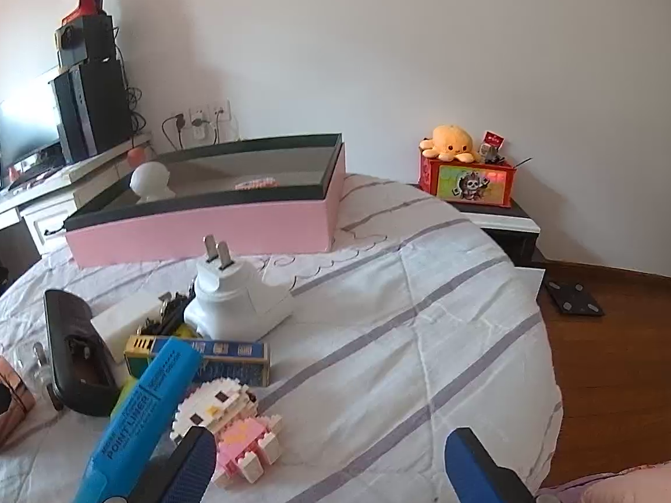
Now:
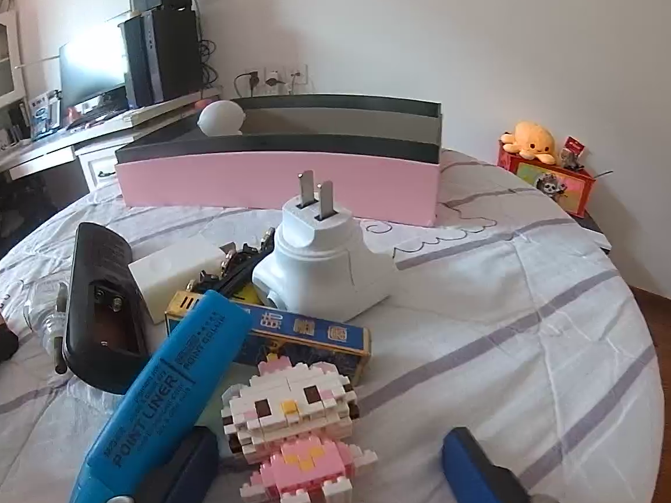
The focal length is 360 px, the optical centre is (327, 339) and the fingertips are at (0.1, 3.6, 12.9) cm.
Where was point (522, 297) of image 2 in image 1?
[401, 298]
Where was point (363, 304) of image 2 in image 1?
[268, 325]
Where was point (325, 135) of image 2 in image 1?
[233, 190]
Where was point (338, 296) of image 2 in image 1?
[246, 323]
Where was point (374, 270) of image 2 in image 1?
[270, 300]
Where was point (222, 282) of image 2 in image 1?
[162, 325]
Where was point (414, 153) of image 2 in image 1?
[305, 195]
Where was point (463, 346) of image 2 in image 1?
[345, 345]
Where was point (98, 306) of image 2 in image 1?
[73, 355]
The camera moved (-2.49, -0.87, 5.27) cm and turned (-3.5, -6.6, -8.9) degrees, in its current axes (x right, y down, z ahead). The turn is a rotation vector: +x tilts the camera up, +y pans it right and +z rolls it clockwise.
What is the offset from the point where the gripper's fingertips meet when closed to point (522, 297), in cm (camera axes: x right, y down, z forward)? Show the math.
Same point in image 1: (401, 298)
Lens distortion: too large to triangulate
Estimated depth ≈ 17.2 cm
Right of the camera ≈ 10.5 cm
Down from the camera ≈ -2.2 cm
From the fingertips = (right, down, depth) - fingertips = (10.5, -2.2, 17.2) - (0.1, 3.6, 12.9) = (10.4, -5.8, 4.3) cm
Is that point where the fingertips would close? no
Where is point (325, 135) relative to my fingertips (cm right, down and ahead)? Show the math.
Same point in image 1: (233, 190)
Lens distortion: too large to triangulate
Estimated depth ≈ 20.8 cm
Right of the camera ≈ -0.2 cm
Down from the camera ≈ -13.4 cm
From the fingertips = (right, down, depth) - fingertips = (-0.2, -13.4, 20.8) - (0.1, 3.6, 12.9) = (-0.3, -17.0, 7.9) cm
Is that point where the fingertips would close? no
